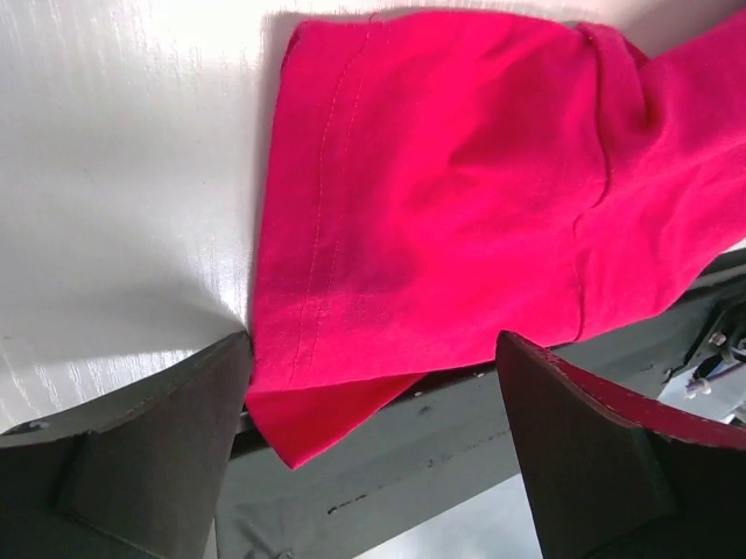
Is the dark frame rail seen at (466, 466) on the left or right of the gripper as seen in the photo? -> Right.
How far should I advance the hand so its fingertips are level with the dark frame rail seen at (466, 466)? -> 0.015 m.
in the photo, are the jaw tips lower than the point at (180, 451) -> No.
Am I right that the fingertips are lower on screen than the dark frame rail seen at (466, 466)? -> No.
